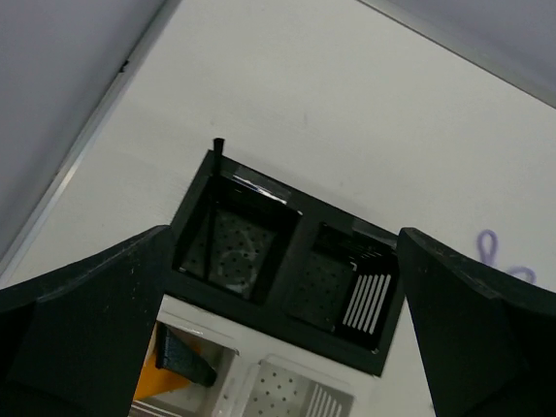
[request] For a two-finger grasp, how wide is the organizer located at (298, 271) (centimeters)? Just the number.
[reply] 10.5
